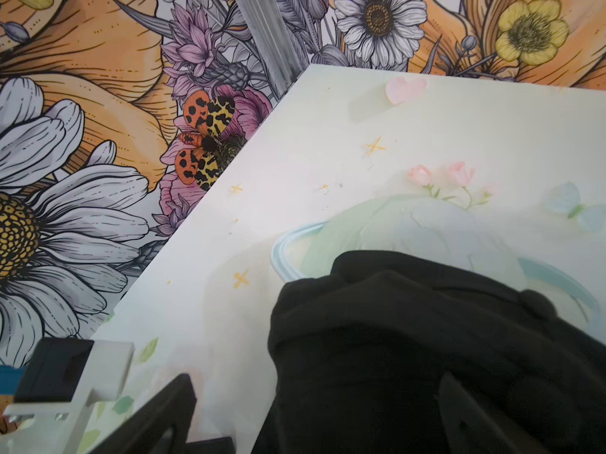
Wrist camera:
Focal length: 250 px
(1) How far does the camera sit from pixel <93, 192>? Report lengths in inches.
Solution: 13.2 in.
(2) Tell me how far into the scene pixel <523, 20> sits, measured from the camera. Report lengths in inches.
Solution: 9.6 in, roughly.
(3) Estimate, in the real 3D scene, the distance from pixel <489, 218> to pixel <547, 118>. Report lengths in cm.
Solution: My estimate is 12.0 cm.
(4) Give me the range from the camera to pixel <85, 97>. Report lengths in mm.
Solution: Around 300 mm.
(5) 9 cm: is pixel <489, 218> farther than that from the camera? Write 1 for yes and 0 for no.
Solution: 1
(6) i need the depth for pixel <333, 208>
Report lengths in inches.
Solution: The depth is 11.4 in.
